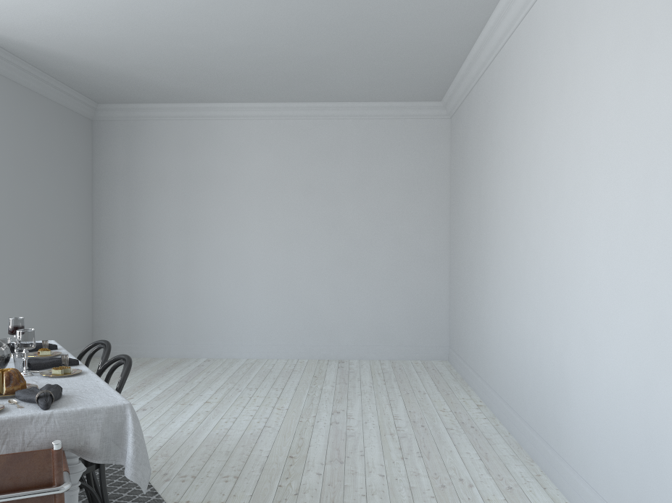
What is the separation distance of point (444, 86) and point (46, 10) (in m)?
4.30

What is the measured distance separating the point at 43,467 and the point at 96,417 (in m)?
0.40

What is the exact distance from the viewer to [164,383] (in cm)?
682

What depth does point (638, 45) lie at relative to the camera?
2.88 meters

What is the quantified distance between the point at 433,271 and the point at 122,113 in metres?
4.59

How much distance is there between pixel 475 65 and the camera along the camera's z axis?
631cm

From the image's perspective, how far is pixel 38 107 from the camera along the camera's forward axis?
7.07 m

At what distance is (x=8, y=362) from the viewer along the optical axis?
300 cm

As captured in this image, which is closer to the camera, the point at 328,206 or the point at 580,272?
the point at 580,272

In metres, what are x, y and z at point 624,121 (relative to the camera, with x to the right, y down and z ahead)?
(1.34, -0.60, 3.02)

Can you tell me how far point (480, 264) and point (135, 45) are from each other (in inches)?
154

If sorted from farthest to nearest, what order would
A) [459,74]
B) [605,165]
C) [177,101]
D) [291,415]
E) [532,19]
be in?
[177,101] → [459,74] → [291,415] → [532,19] → [605,165]

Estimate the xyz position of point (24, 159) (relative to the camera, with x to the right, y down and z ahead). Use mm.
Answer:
(-3296, -973, 6767)

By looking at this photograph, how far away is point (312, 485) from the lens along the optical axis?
3.88 metres

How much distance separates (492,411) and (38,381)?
159 inches

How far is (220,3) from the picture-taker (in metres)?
5.00

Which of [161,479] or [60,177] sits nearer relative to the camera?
[161,479]

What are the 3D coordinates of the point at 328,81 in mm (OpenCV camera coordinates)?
(-83, -1925, 7293)

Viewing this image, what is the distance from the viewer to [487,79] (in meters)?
6.11

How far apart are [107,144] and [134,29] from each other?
3.25 m

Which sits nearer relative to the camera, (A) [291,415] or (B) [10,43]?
(A) [291,415]

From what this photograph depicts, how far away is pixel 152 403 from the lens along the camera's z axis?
234 inches

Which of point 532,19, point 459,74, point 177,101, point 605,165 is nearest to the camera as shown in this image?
point 605,165
